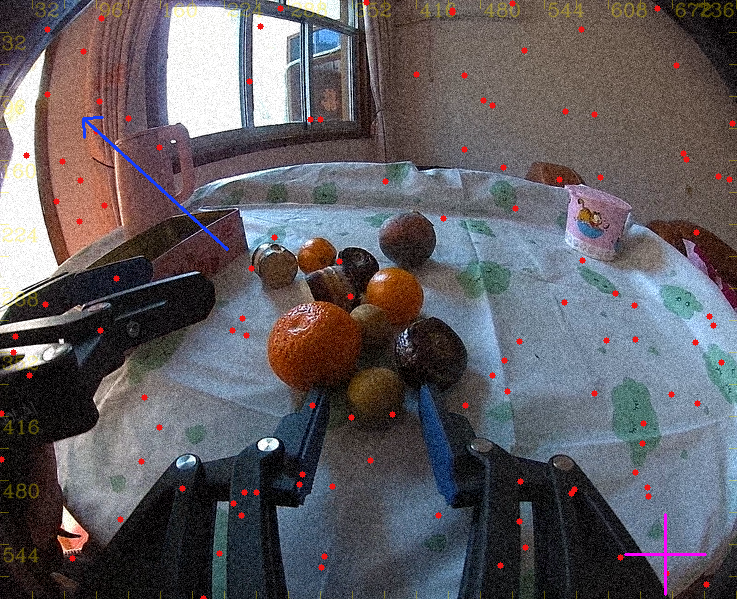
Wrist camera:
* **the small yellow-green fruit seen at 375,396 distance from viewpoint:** 111 mm
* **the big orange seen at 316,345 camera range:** 116 mm
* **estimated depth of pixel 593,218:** 258 mm
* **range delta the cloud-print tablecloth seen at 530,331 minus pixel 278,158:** -1234 mm
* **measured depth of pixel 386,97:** 1817 mm
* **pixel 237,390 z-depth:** 136 mm
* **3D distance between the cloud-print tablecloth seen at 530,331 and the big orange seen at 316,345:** 141 mm
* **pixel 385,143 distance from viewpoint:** 2043 mm
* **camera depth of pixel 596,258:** 282 mm
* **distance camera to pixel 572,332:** 168 mm
